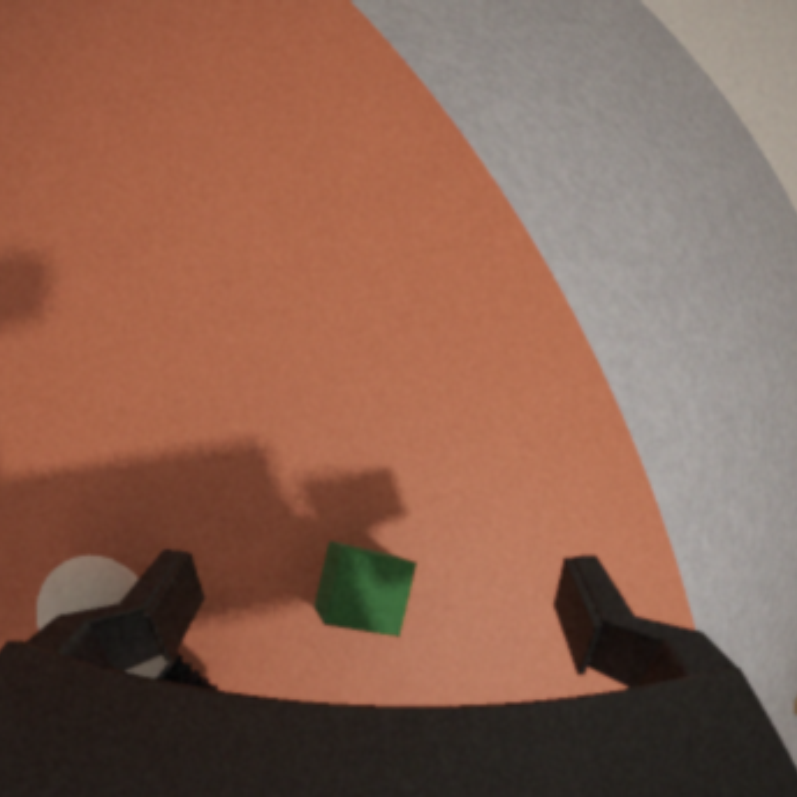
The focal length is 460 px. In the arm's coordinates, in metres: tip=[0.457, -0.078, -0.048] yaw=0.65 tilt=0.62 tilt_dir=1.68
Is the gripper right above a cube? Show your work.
Cube: pixel (364, 589)
Going straight down, the gripper lands at: (354, 573)
Error right in the image ≈ 0.004 m
Error up in the image ≈ -0.006 m
Image right, in the arm's axes = (cos(yaw), sin(yaw)) = (cos(0.65), sin(0.65)) = (0.796, 0.605)
Image up, in the arm's axes = (-sin(yaw), cos(yaw)) = (-0.605, 0.796)
Move = error right × image right + error up × image up = 0.004 × (0.796, 0.605) + (-0.006) × (-0.605, 0.796) = (0.007, -0.002) m
Target = tip + move = (0.457, -0.078) + (0.007, -0.002) = (0.464, -0.080) m
Length of the move = √(0.007² + (-0.002)²) = 0.007 m
Lined up (within 0.02 m)? 0.007 < 0.02, so yes
